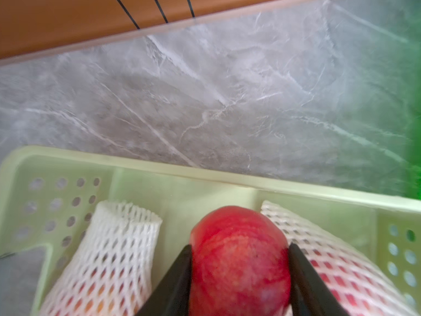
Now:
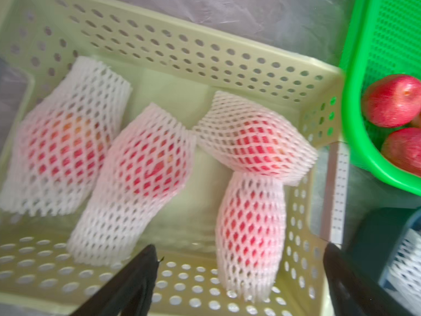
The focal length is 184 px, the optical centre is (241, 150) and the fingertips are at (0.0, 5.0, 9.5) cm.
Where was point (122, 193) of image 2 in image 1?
out of view
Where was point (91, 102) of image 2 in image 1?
[114, 275]
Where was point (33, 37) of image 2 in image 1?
[44, 201]
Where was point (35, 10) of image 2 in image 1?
[41, 172]
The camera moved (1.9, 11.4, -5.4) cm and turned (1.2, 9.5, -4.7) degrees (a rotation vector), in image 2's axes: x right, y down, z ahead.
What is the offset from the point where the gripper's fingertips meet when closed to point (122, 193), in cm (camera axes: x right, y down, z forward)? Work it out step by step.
Match in image 1: out of view, so can't triangulate
Depth by eye ≈ 15.0 cm
Right of the camera ≈ -9.7 cm
Down from the camera ≈ 3.3 cm
Offset = (right, down, depth) − fingertips = (-9.7, 3.3, 15.0) − (0.0, 5.0, 9.5) = (-9.7, -1.7, 5.5) cm
Between the fingers? no
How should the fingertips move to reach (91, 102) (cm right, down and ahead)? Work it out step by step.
Match in image 1: (114, 275)
Lens distortion: small
With the camera's turn undone = (114, 275) rotated by (-1.2, -9.5, 4.7) degrees = (47, 286)
Parallax in y = 286 − 102 = 184 px
Pixels from centre = 286 − 150 = 136 px
Depth = (focal length × move down − pixels from centre × move ahead) ÷ parallax = (184 × 11.4 − 136 × (-5.4)) ÷ 184 = (2097.6 − (-734.4)) ÷ 184 = 2832 ÷ 184 = 15.4 cm
Right of the camera ≈ -12.6 cm
Down from the camera ≈ -3.7 cm
Offset = (right, down, depth) − fingertips = (-12.6, -3.7, 15.4) − (0.0, 5.0, 9.5) = (-12.6, -8.7, 5.9) cm
Between the fingers? no
